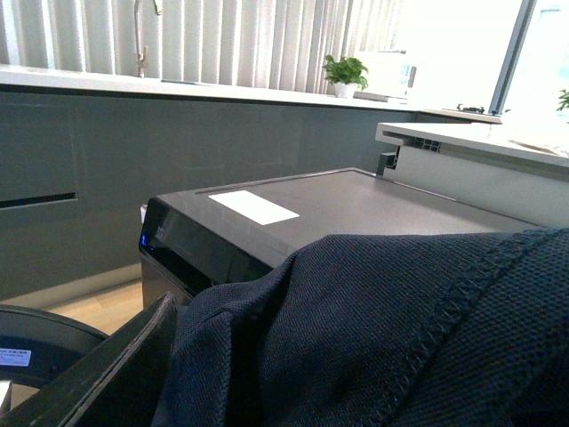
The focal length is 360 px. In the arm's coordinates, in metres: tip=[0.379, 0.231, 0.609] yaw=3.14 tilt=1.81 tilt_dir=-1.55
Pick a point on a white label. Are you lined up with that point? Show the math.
White label: pixel (252, 207)
Going straight down, the gripper lands at: (312, 297)
Gap right in the image ≈ -0.043 m
Gap up in the image ≈ 0.411 m
Image right, in the arm's axes = (cos(yaw), sin(yaw)) = (cos(3.14), sin(3.14)) = (-1.000, 0.002)
Image up, in the arm's axes = (-sin(yaw), cos(yaw)) = (-0.002, -1.000)
Move = gap right * image right + gap up * image up = -0.043 * (-1.000, 0.002) + 0.411 * (-0.002, -1.000) = (0.042, -0.411) m
New position = tip + move = (0.379, 0.231) + (0.042, -0.411) = (0.421, -0.180) m
Length of the move = sqrt(0.042^2 + (-0.411)^2) = 0.413 m
Lined up (within 0.02 m)? 0.413 >= 0.02, so no
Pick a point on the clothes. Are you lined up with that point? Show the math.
Clothes: pixel (383, 337)
Going straight down, the gripper lands at: (312, 297)
Gap right in the image ≈ 0.010 m
Gap up in the image ≈ -0.031 m
Image right, in the arm's axes = (cos(yaw), sin(yaw)) = (cos(3.14), sin(3.14)) = (-1.000, 0.002)
Image up, in the arm's axes = (-sin(yaw), cos(yaw)) = (-0.002, -1.000)
Move = gap right * image right + gap up * image up = 0.010 * (-1.000, 0.002) + (-0.031) * (-0.002, -1.000) = (-0.010, 0.031) m
New position = tip + move = (0.379, 0.231) + (-0.010, 0.031) = (0.369, 0.262) m
Length of the move = sqrt((-0.010)^2 + 0.031^2) = 0.033 m
Lined up (within 0.02 m)? 0.033 >= 0.02, so no
